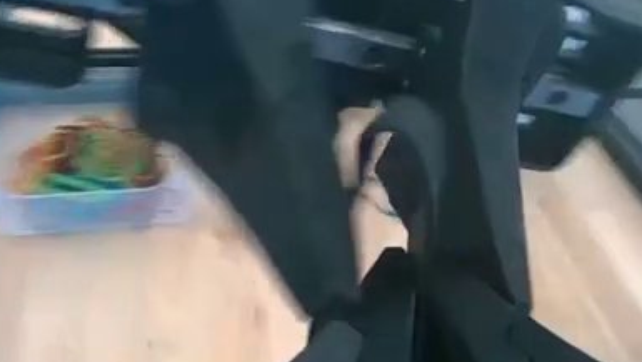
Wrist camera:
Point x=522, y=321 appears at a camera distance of 73 millimeters.
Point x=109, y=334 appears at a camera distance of 435 millimeters.
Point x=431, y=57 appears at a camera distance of 129 millimeters.
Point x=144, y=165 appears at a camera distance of 505 millimeters.
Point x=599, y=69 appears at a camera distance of 159 millimeters.
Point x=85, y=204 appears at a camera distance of 480 millimeters.
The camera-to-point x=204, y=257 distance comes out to 496 millimeters.
